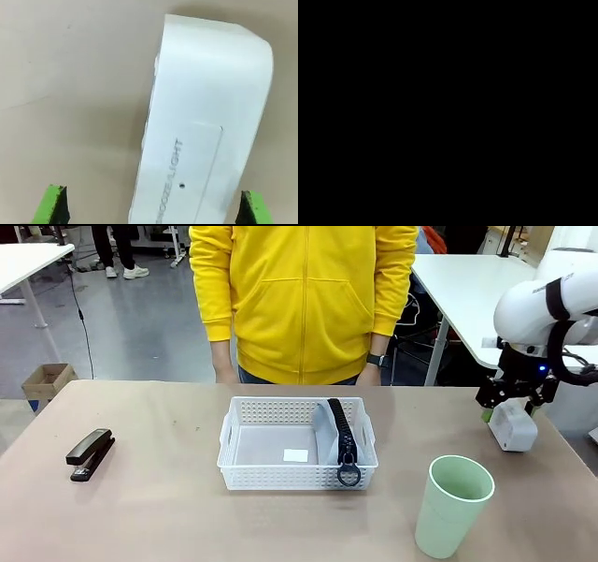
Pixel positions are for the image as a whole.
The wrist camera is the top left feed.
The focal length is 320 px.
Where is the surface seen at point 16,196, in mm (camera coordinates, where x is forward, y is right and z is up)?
(240, -106, -69)

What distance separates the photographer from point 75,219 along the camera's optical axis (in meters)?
0.25

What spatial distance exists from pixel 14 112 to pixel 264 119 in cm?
17.1

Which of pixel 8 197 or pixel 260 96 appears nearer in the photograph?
pixel 260 96

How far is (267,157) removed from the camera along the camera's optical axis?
22.2cm

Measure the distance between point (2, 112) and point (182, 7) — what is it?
0.460 feet

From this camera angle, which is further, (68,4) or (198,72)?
(68,4)

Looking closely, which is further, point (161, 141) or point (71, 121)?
point (71, 121)

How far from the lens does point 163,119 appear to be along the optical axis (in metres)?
0.13

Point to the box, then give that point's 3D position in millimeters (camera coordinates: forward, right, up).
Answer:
(201, 175), at (142, 23, -28)

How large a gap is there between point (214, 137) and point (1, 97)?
149mm

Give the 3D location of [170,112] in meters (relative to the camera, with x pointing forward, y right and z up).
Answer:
(0.132, 0.009, 0.000)

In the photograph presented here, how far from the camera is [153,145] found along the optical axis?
0.14m

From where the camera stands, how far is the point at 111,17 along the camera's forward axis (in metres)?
0.18

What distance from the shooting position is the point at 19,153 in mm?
224

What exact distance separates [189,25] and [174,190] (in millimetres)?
74

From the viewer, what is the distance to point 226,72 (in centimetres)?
12.5

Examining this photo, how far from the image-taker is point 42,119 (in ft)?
0.70
